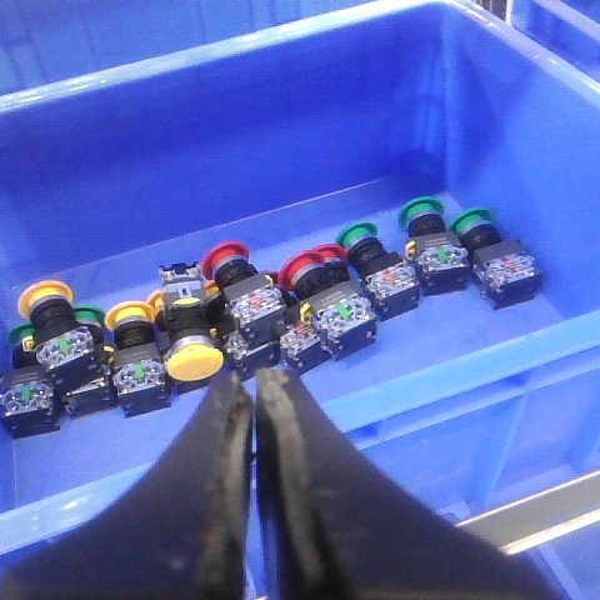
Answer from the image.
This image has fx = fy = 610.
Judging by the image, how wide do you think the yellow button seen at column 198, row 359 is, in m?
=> My estimate is 0.036 m.
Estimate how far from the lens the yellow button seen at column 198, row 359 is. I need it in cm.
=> Roughly 39.8 cm.
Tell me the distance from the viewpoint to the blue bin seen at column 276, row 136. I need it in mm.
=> Close to 508 mm.
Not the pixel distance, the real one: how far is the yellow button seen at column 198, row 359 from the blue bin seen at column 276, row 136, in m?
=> 0.209 m or so.
